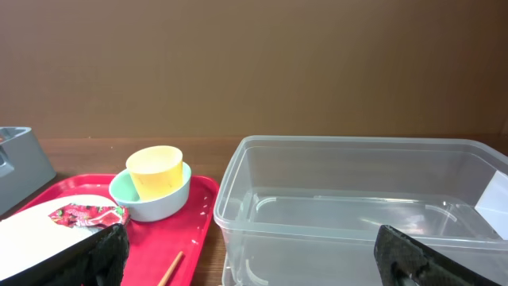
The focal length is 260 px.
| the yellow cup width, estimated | 71 millimeters |
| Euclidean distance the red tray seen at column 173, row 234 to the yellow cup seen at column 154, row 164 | 99 millimeters |
